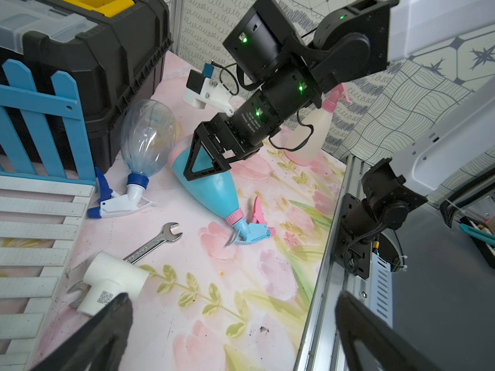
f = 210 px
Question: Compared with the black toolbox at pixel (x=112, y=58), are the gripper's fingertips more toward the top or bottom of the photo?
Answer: Bottom.

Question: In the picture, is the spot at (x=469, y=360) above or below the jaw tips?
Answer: Below.

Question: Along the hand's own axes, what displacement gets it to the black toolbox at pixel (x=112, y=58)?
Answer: Left: 161 mm, up: 100 mm, forward: 260 mm.

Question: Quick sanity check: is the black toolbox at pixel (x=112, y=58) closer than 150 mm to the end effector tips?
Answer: No.

